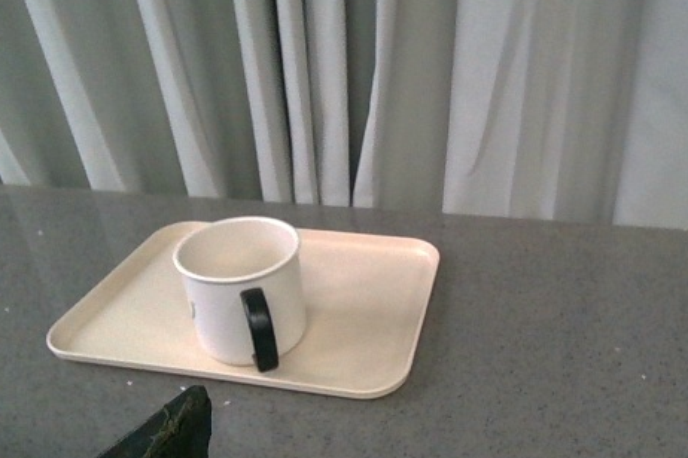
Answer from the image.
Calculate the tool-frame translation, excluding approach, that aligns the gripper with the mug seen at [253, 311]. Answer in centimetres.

left 11.5, down 15.7

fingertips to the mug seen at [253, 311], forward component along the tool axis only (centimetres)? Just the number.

26.3

